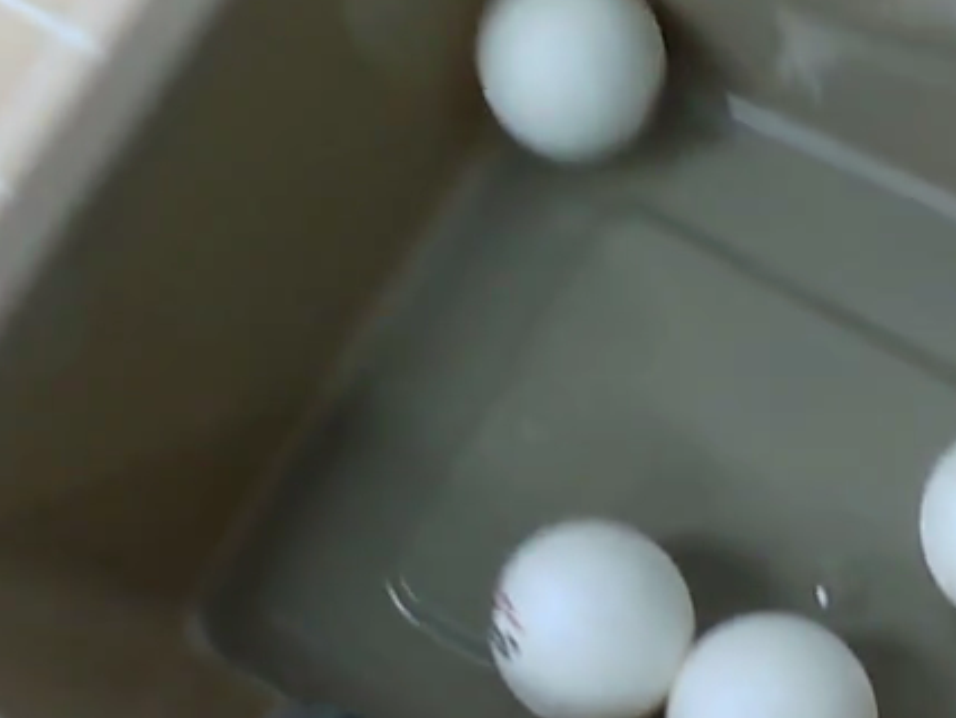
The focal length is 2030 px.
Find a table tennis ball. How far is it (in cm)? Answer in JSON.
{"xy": [591, 627], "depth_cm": 39.0}
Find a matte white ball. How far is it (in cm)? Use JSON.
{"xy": [770, 710], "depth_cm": 37.8}
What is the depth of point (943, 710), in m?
0.408
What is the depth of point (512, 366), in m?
0.445
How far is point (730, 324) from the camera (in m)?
0.440
